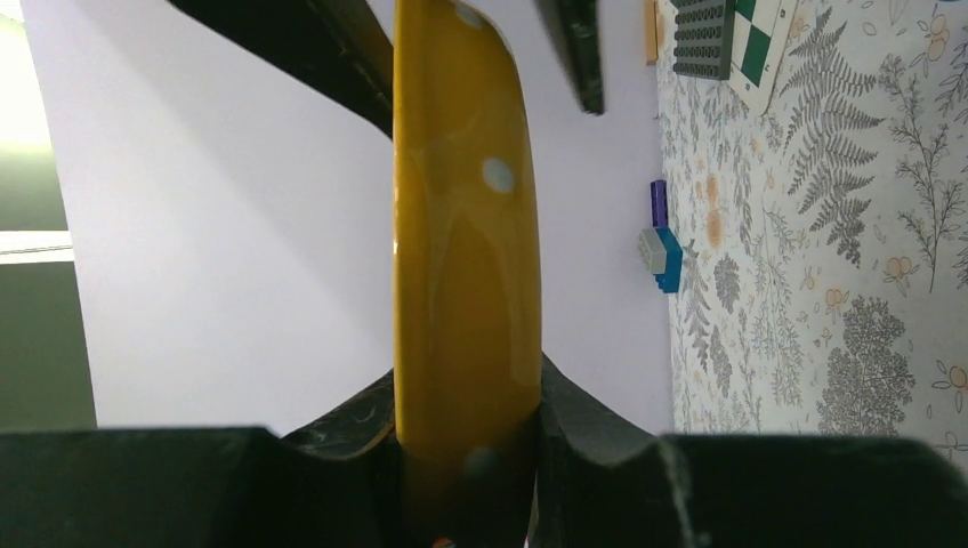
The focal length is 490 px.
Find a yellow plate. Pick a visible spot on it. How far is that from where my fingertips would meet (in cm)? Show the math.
Where the fingertips would meet: pixel (479, 341), depth ≈ 14.9 cm
Yellow plate: pixel (465, 210), depth ≈ 8.0 cm
Forward = object depth − fingertip depth = 8.0 − 14.9 = -6.9 cm
Right of the fingertips ≈ -0.1 cm
Down from the fingertips ≈ -3.0 cm
Total distance = √(forward² + right² + down²) = √((-6.9)² + (-0.1)² + (-3.0)²) = 7.5 cm
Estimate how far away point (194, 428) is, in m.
0.035
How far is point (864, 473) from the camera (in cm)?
3.2
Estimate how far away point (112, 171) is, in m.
0.735
